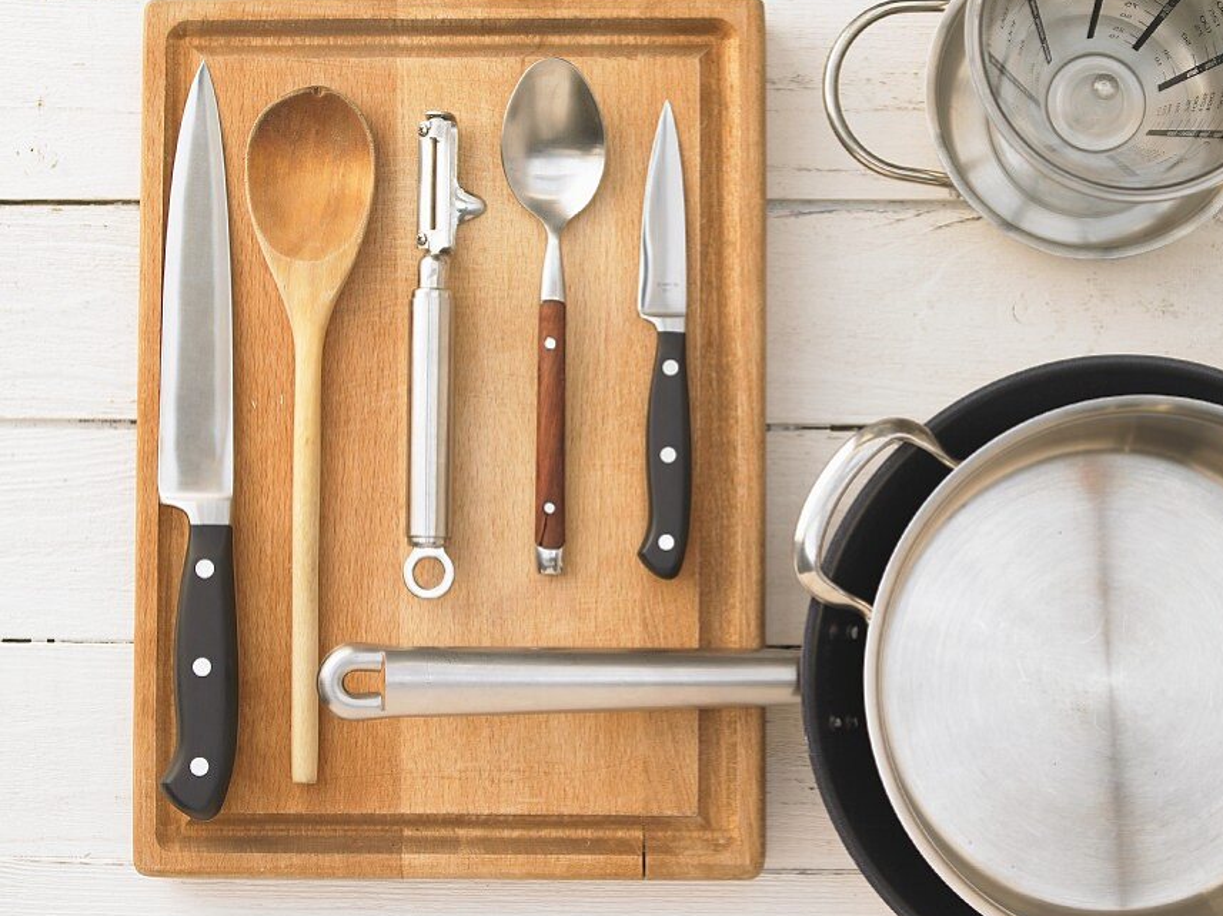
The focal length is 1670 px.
does the wooden cutting board sit further than 40 cm away from the lens
True or false? -> true
does the metal serving spoon at 552,200 sit further than 52 cm away from the lens
True or false? -> true
does the wooden spoon at 311,280 sit further than 48 cm away from the lens
True or false? -> true
does the black frying pan sit further than 200 cm away from the lens
True or false? -> false
does the spot at 219,160 sit further than 150 cm away from the lens
True or false? -> false
does the spot at 336,470 sit further than 30 cm away from the lens
True or false? -> true
From where this photo was taken, how far away is the spot at 63,480? Tell me briefly. -> The spot at 63,480 is at a depth of 75.9 cm.
